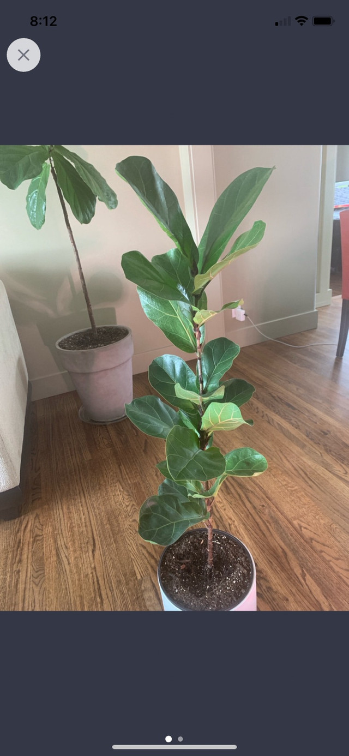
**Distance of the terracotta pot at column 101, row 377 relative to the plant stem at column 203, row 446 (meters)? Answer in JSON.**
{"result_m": 1.3}

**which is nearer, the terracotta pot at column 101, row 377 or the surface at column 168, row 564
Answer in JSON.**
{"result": "surface at column 168, row 564"}

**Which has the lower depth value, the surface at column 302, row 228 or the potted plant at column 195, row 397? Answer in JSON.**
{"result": "potted plant at column 195, row 397"}

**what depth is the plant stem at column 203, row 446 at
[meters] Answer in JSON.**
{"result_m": 1.2}

